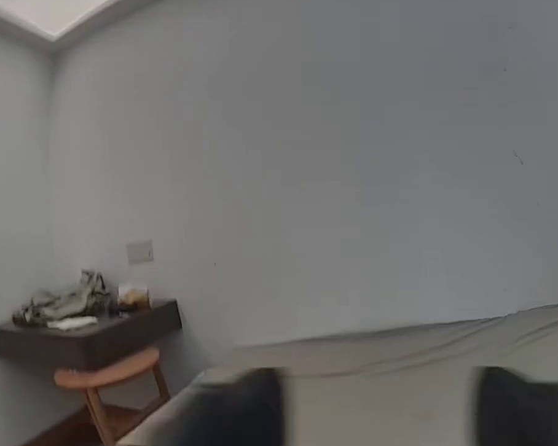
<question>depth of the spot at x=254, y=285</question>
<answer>1.54 m</answer>
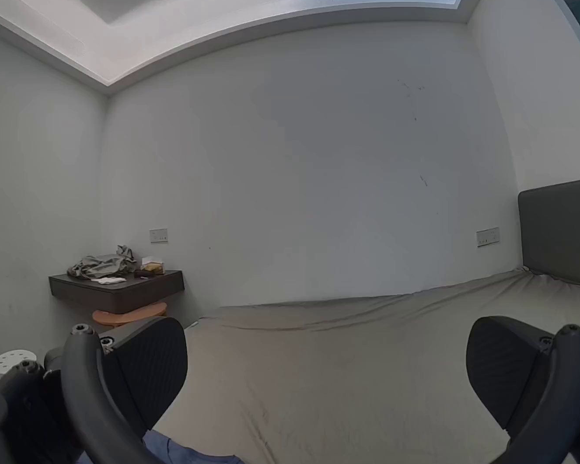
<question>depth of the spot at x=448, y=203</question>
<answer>1.25 m</answer>
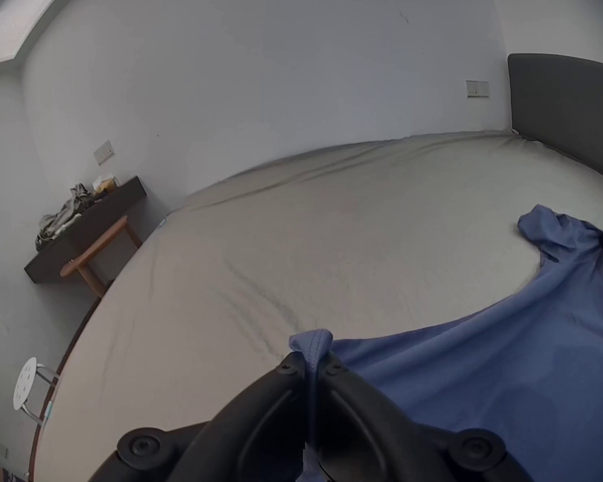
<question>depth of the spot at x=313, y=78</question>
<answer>0.91 m</answer>
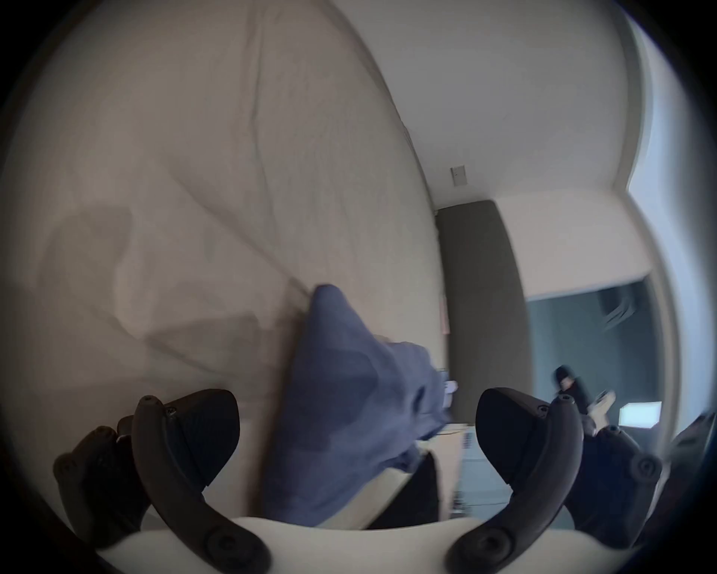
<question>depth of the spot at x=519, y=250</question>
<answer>1.16 m</answer>
